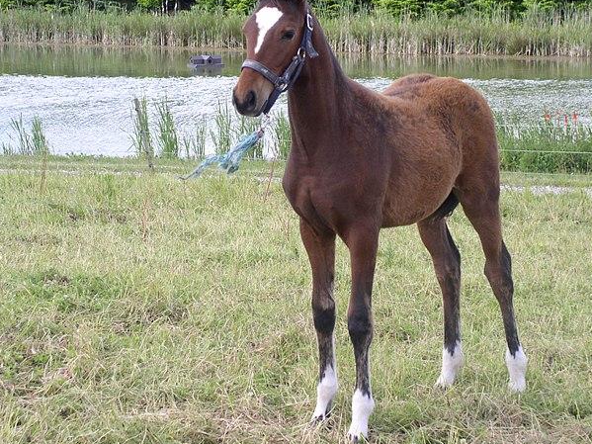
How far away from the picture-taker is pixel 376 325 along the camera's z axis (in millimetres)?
5923

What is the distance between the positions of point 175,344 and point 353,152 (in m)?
2.00

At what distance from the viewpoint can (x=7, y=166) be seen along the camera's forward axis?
12.1 metres

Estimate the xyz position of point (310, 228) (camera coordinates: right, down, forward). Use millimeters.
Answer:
(75, 35, 4332)

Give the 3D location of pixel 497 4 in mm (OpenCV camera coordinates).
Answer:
(9040, -9749, 38597)

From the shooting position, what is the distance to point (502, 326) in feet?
19.6

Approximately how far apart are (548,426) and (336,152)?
72.5 inches

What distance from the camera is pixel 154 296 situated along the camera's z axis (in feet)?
20.4

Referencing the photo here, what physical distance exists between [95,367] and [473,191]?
7.95 ft

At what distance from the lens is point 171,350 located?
535 cm

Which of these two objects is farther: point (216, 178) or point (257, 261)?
point (216, 178)

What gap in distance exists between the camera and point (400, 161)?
4450mm

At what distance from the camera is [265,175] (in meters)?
11.7

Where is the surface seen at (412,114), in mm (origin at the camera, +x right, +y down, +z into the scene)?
(641, -592, 4729)

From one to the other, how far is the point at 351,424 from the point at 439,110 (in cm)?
183

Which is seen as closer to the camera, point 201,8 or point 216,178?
point 216,178

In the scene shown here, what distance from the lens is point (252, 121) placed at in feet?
45.8

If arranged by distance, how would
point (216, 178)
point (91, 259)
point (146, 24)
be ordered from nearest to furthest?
point (91, 259) < point (216, 178) < point (146, 24)

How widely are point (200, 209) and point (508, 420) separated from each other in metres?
5.43

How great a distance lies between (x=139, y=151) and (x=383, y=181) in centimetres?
996

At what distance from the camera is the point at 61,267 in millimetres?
6734

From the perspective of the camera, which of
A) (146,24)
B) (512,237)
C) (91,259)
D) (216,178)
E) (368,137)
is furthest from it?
(146,24)
